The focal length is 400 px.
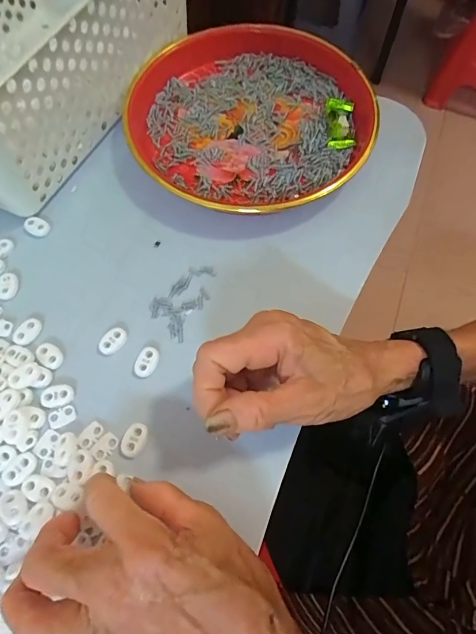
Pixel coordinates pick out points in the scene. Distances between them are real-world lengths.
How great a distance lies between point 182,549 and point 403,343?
176 millimetres

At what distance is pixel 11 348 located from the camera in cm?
29.0

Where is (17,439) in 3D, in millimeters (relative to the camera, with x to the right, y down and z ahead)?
(-143, 79, 260)

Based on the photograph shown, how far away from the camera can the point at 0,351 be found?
289 millimetres

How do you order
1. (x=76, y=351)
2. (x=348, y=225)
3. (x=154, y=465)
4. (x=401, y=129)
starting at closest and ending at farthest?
(x=154, y=465)
(x=76, y=351)
(x=401, y=129)
(x=348, y=225)

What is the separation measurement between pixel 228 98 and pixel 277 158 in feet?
0.287

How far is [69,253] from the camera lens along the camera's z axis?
32.9 centimetres

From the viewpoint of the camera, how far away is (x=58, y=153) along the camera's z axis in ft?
1.081

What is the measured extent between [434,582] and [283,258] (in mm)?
274

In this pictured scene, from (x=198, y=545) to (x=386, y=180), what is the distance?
17.95 inches

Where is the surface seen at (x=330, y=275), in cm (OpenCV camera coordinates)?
(14.7, -6.6, 63.8)

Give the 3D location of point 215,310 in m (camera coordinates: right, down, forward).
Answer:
(-0.017, -0.005, 0.310)

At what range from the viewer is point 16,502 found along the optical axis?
0.246 meters

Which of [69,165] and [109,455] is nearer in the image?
[109,455]

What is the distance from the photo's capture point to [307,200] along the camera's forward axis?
1.032 ft

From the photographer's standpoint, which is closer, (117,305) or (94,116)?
(117,305)

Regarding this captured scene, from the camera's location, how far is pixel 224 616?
0.185 metres

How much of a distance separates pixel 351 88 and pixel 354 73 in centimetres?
1.2

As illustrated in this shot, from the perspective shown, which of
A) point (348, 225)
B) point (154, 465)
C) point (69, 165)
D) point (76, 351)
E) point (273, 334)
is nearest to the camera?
point (273, 334)

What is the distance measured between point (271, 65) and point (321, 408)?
35.1 centimetres

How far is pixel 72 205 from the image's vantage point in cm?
34.7

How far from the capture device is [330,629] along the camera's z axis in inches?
13.37

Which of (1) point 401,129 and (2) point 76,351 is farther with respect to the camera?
(1) point 401,129
